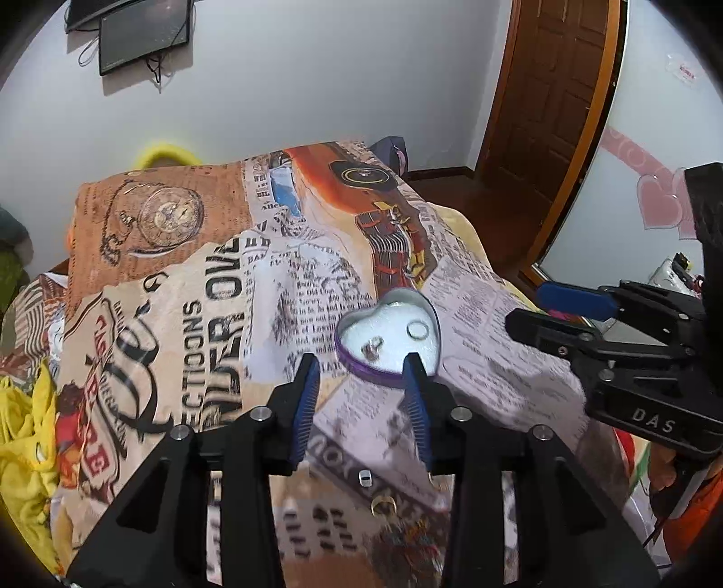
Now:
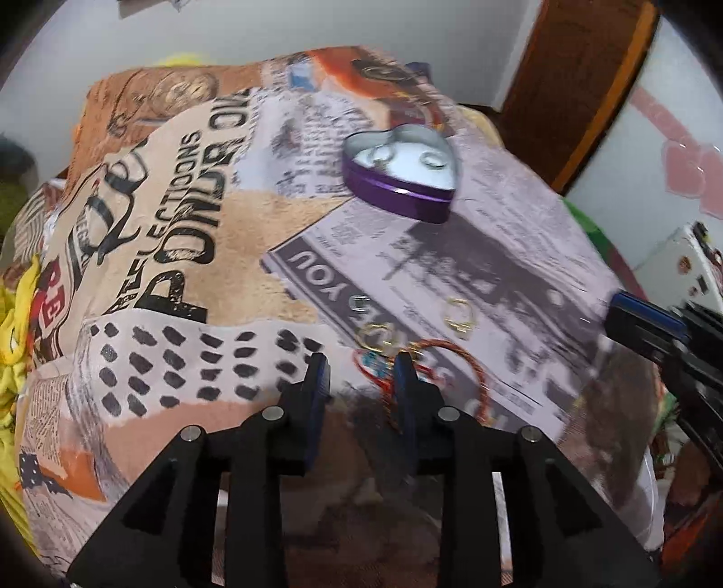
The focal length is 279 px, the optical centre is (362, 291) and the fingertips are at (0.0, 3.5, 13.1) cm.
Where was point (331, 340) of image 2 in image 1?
[350, 508]
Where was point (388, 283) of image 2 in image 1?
[387, 460]
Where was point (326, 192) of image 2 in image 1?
[326, 370]
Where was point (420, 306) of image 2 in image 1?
[415, 477]
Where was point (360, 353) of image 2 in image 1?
[372, 516]
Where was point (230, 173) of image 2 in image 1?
[242, 369]
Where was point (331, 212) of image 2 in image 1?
[333, 394]
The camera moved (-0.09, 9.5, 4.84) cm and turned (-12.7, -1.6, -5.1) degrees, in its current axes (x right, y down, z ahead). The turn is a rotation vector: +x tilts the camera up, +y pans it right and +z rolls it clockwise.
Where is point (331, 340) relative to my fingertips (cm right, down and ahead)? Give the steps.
In image 1: (350, 508)
Lens distortion: too large to triangulate
Estimated depth ≈ 14.4 cm
Right of the camera = (x − centre x) × depth / focal length = (331 − 362) × 14.4 / 279 = -1.6 cm
Down from the camera = (y − centre y) × depth / focal length = (340 − 291) × 14.4 / 279 = 2.5 cm
From the fingertips = (right, down, depth) − fingertips = (-1.6, 2.5, 14.4) − (0.0, 3.5, 13.1) = (-1.6, -1.0, 1.3) cm
Between the fingers? no
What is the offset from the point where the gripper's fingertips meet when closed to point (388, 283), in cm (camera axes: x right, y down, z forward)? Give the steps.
In image 1: (387, 460)
Lens distortion: too large to triangulate
Estimated depth ≈ 17.0 cm
Right of the camera = (x − centre x) × depth / focal length = (388 − 362) × 17.0 / 279 = 1.6 cm
Down from the camera = (y − centre y) × depth / focal length = (283 − 291) × 17.0 / 279 = -0.5 cm
From the fingertips = (right, down, depth) − fingertips = (1.6, -0.5, 17.0) − (0.0, 3.5, 13.1) = (1.6, -4.0, 3.9) cm
Between the fingers? no
